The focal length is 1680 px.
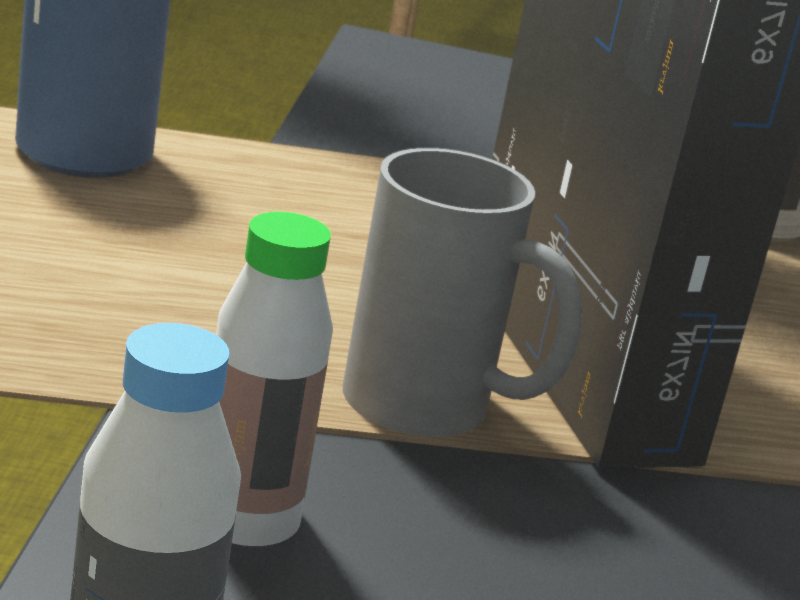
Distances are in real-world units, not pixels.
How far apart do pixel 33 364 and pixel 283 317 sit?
0.578 ft

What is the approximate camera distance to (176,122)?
9.237 ft

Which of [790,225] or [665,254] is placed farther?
[790,225]

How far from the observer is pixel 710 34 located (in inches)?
25.50

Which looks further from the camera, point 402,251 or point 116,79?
point 116,79

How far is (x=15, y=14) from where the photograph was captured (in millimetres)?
3166

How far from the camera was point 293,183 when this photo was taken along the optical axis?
963 millimetres

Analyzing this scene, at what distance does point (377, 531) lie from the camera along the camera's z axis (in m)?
0.670

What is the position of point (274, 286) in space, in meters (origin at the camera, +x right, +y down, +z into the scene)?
(-0.045, -0.005, 0.605)

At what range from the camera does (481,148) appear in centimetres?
107.2

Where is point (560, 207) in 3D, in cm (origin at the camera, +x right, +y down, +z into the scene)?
(7.4, -4.3, 77.7)

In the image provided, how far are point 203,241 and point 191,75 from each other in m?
2.205

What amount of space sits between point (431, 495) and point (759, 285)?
1.056ft

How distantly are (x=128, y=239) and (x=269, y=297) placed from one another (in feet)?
0.899

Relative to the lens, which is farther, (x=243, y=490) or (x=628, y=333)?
(x=628, y=333)

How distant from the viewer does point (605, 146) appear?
2.406 ft

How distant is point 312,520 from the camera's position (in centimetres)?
66.9
